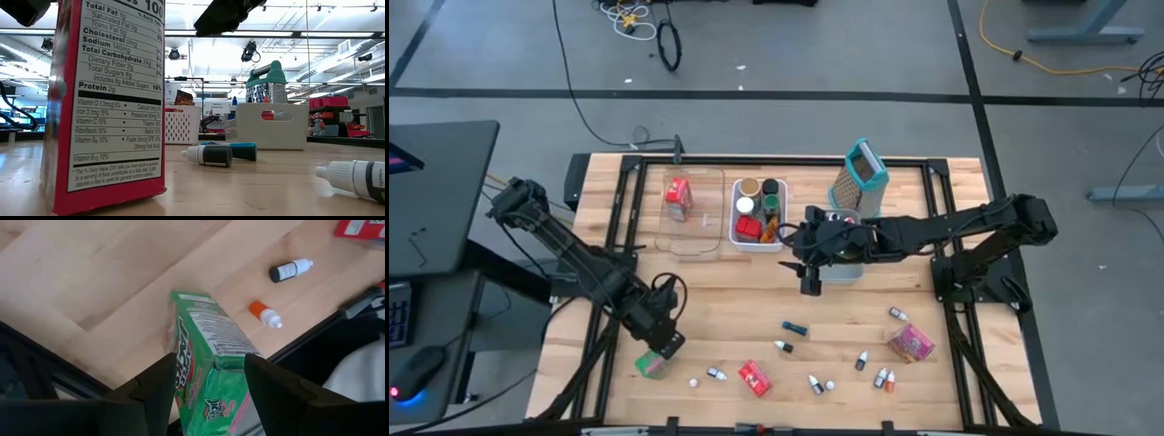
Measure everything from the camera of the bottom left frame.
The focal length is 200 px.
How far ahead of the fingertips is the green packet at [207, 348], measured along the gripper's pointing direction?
Approximately 10 millimetres.

